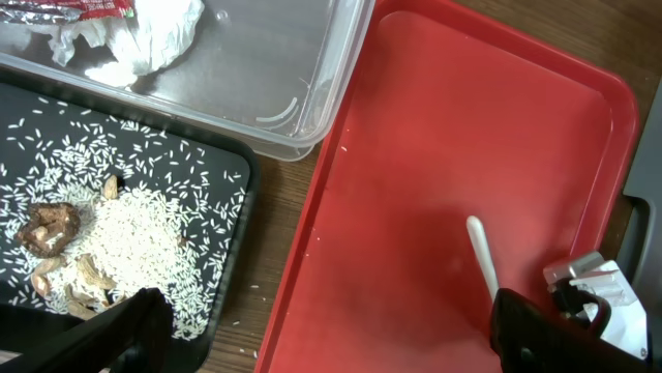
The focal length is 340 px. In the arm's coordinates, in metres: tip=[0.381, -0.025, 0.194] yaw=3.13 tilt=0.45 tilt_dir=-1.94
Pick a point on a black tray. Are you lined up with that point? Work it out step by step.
Black tray: pixel (28, 325)
Spot straight below the gripper: (292, 216)
Gap right in the picture ≈ -0.202 m
Gap up in the picture ≈ -0.081 m
Picture right, in the arm's axes = (cos(yaw), sin(yaw)) = (cos(3.13), sin(3.13)) = (-1.000, 0.012)
Picture up, in the arm's axes = (-sin(yaw), cos(yaw)) = (-0.012, -1.000)
Move = gap right × picture right + gap up × picture up = -0.202 × (-1.000, 0.012) + (-0.081) × (-0.012, -1.000) = (0.203, 0.079) m
New position = tip + move = (0.381, -0.025) + (0.203, 0.079) = (0.584, 0.054) m
Length of the move = √(0.203² + 0.079²) = 0.218 m
Lined up (within 0.02 m)? 0.218 ≥ 0.02, so no
